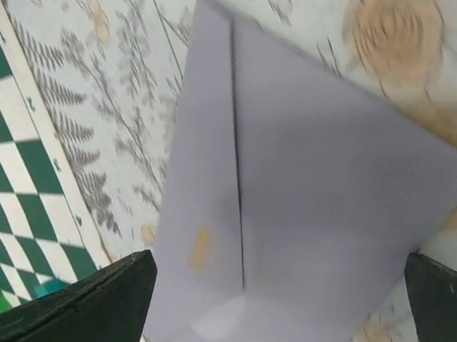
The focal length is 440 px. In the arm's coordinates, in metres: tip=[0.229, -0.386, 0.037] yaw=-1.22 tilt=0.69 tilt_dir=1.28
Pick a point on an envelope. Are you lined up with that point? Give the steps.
Envelope: at (316, 186)
Where the gripper would land, going straight down: (317, 229)
Error right in the image ≈ -0.001 m
Error up in the image ≈ 0.018 m
Image right, in the arm's axes = (cos(yaw), sin(yaw)) = (cos(-1.22), sin(-1.22)) = (0.344, -0.939)
Image up, in the arm's axes = (-sin(yaw), cos(yaw)) = (0.939, 0.344)
Move = error right × image right + error up × image up = -0.001 × (0.344, -0.939) + 0.018 × (0.939, 0.344) = (0.017, 0.007) m
New position = tip + move = (0.229, -0.386) + (0.017, 0.007) = (0.246, -0.379) m
Length of the move = √(0.017² + 0.007²) = 0.018 m
Lined up (within 0.02 m)? 0.018 < 0.02, so yes
